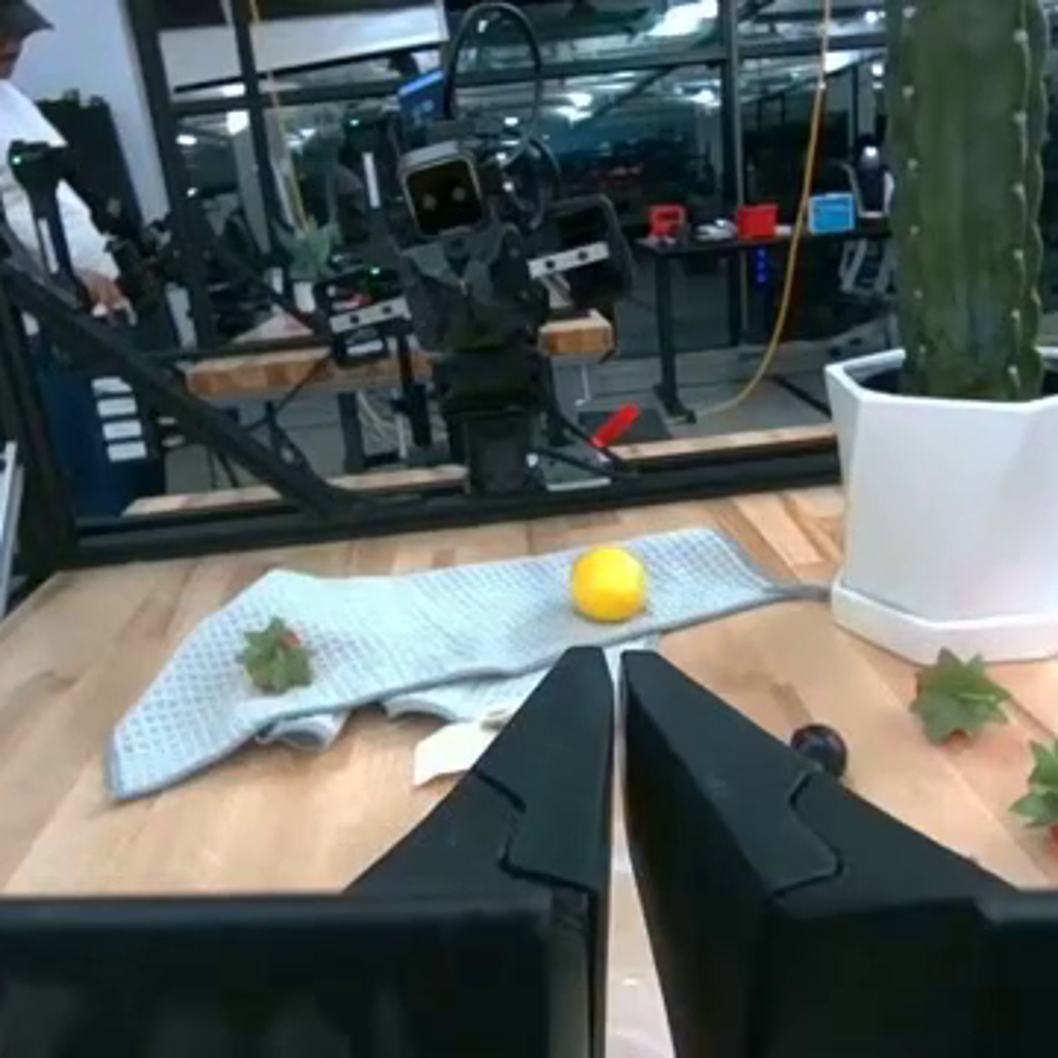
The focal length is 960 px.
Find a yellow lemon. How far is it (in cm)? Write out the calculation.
Location: (612, 577)
Edges: (609, 548), (609, 621)
Apparent size = 621 - 548 = 73 px
Actual size ≈ 4.3 cm
Distance from the camera = focal length × actual size / apparent size = 960 × 4.3 / 73 = 56.5 cm
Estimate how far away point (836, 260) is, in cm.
477.0
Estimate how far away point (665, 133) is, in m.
4.420
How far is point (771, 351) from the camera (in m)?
4.743
